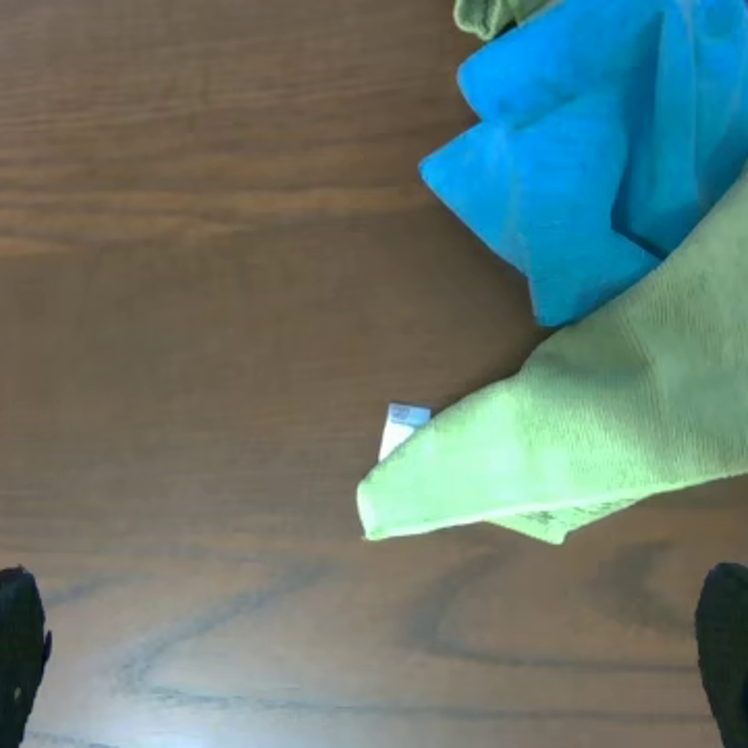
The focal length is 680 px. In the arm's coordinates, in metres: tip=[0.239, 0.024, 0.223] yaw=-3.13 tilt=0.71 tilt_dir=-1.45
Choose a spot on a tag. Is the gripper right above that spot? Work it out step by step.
Tag: pixel (410, 416)
Where the gripper would land: (408, 578)
Offset right in the picture ~ 0.002 m
Offset up in the picture ~ 0.077 m
Picture right, in the arm's axes = (cos(yaw), sin(yaw)) = (cos(-3.13), sin(-3.13)) = (-1.000, -0.012)
Picture up, in the arm's axes = (-sin(yaw), cos(yaw)) = (0.012, -1.000)
Move = offset right * picture right + offset up * picture up = 0.002 * (-1.000, -0.012) + 0.077 * (0.012, -1.000) = (-0.001, -0.077) m
New position = tip + move = (0.239, 0.024) + (-0.001, -0.077) = (0.238, -0.053) m
Distance to move = sqrt((-0.001)**2 + (-0.077)**2) = 0.077 m
Lined up (within 0.02 m)? 0.077 >= 0.02, so no
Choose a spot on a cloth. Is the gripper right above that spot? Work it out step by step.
Cloth: pixel (618, 96)
Where the gripper would land: (408, 578)
Offset right in the picture ~ 0.101 m
Offset up in the picture ~ 0.216 m
Picture right, in the arm's axes = (cos(yaw), sin(yaw)) = (cos(-3.13), sin(-3.13)) = (-1.000, -0.012)
Picture up, in the arm's axes = (-sin(yaw), cos(yaw)) = (0.012, -1.000)
Move = offset right * picture right + offset up * picture up = 0.101 * (-1.000, -0.012) + 0.216 * (0.012, -1.000) = (-0.098, -0.217) m
New position = tip + move = (0.239, 0.024) + (-0.098, -0.217) = (0.141, -0.193) m
Distance to move = sqrt((-0.098)**2 + (-0.217)**2) = 0.238 m
Lined up (within 0.02 m)? 0.238 >= 0.02, so no
